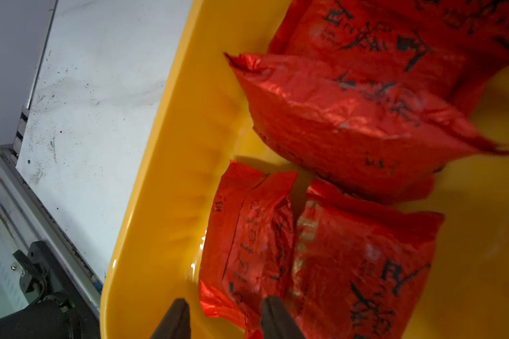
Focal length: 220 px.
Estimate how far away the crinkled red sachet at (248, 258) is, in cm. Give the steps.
Actual size ≈ 5.0 cm
Edges: (203, 251), (290, 266)
Apparent size = sqrt((290 - 203)^2 + (266 - 251)^2) = 88 px
Depth = focal length * actual size / apparent size = 220 * 5.0 / 88 = 12.5 cm
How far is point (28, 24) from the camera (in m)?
0.320
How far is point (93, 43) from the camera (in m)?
0.233
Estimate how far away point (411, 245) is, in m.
0.089
